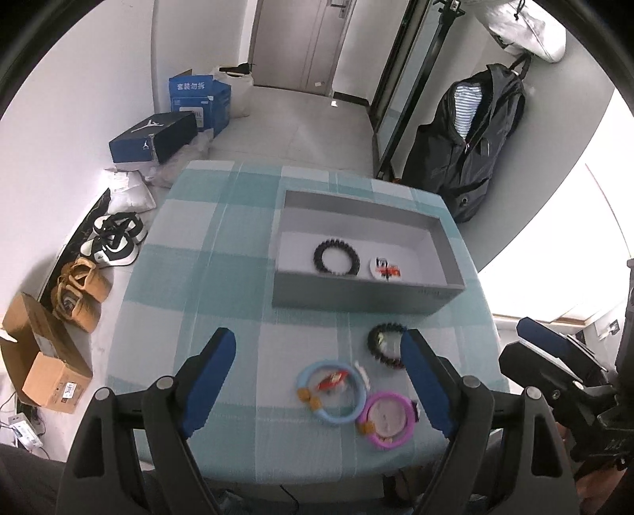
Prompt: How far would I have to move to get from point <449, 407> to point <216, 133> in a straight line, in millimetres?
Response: 1504 mm

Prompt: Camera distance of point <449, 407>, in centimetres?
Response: 6.1 cm

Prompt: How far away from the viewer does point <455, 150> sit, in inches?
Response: 16.6 in

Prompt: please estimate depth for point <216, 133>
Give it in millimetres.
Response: 1154 mm

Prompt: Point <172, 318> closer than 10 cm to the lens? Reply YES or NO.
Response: NO

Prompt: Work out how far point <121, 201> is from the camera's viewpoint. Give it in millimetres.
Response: 692 mm

